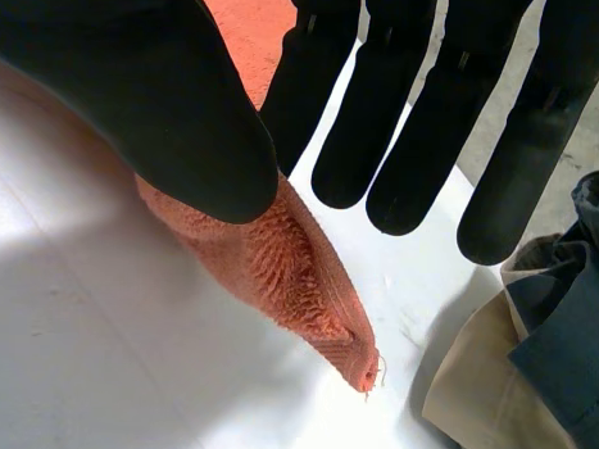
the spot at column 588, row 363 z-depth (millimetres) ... 171
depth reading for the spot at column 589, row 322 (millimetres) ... 177
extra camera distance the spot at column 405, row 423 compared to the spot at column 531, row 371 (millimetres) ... 64
